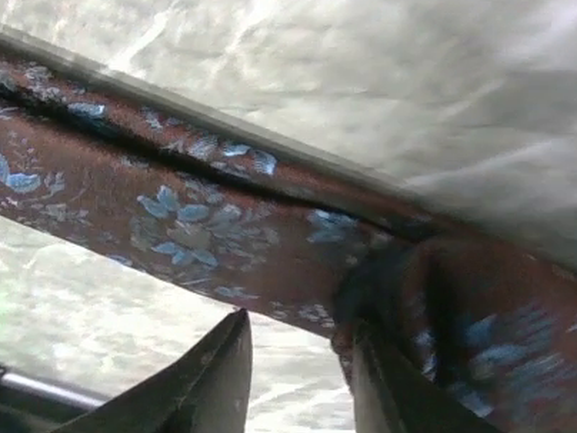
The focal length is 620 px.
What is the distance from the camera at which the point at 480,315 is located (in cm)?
12.3

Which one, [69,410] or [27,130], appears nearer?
[27,130]

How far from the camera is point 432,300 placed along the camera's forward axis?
0.124 meters

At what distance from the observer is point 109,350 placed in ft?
0.720

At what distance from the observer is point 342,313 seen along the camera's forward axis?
5.53 inches

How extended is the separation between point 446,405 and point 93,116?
0.259 feet

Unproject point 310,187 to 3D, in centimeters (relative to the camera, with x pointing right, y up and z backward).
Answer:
(0.4, 0.5, -12.1)

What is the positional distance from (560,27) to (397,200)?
4.6 centimetres

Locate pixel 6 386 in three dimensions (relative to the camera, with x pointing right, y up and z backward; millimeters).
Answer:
(-120, -73, -267)

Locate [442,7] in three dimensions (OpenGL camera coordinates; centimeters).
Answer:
(2.3, 3.1, -9.2)

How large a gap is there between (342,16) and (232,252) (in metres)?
0.057

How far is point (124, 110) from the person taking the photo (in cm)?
11.5

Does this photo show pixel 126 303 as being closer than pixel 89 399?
Yes

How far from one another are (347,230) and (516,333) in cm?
4.0

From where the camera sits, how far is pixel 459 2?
91 millimetres

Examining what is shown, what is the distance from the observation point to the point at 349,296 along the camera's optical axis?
5.36 inches

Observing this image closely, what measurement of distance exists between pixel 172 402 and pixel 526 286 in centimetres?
7.2

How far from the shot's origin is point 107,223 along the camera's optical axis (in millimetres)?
132

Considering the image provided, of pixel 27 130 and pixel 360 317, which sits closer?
pixel 27 130

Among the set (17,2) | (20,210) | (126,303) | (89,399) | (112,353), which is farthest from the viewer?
(89,399)

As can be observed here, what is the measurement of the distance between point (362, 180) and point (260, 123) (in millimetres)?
23

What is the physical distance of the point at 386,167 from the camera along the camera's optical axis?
12.0cm

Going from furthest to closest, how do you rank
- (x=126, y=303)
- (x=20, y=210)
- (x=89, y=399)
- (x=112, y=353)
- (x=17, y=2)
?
(x=89, y=399)
(x=112, y=353)
(x=126, y=303)
(x=20, y=210)
(x=17, y=2)
